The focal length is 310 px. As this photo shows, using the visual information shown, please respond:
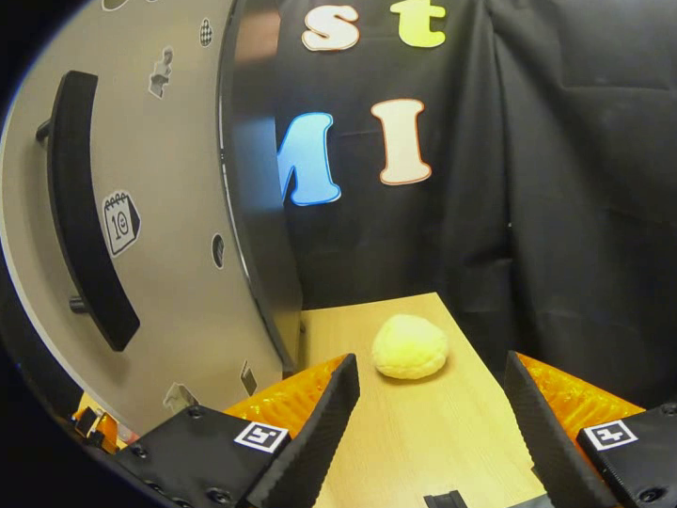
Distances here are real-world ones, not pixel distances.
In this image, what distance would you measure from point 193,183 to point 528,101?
0.872m

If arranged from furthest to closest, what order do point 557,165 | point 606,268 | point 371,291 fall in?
point 371,291 > point 557,165 > point 606,268

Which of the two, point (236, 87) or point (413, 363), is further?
point (413, 363)

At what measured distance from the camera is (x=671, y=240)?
33.9 centimetres

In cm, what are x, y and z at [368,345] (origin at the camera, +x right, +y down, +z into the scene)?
(6.9, 28.4, 78.8)

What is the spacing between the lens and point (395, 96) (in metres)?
0.828

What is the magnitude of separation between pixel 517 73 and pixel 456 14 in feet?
1.336

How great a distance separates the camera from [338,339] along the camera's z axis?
0.835 meters

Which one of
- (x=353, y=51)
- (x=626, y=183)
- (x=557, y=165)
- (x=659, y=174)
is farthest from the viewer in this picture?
(x=353, y=51)

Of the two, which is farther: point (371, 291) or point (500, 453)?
point (371, 291)

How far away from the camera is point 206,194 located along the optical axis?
0.346 meters

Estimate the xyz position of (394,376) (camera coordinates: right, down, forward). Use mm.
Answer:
(113, 330, 650)

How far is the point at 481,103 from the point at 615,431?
3.422 ft

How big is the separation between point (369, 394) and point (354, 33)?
118.7cm

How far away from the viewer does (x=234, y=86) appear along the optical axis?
345mm

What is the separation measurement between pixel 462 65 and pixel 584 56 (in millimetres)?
453

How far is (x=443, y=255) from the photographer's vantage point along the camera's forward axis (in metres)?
1.033

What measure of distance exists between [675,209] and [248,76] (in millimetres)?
889

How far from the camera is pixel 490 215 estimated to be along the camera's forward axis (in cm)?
88.5

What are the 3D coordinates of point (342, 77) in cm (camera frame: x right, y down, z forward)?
(-2.9, -61.5, 79.6)

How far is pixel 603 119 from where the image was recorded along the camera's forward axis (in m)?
0.433

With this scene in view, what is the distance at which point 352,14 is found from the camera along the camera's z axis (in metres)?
0.715

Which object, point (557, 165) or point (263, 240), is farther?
point (557, 165)
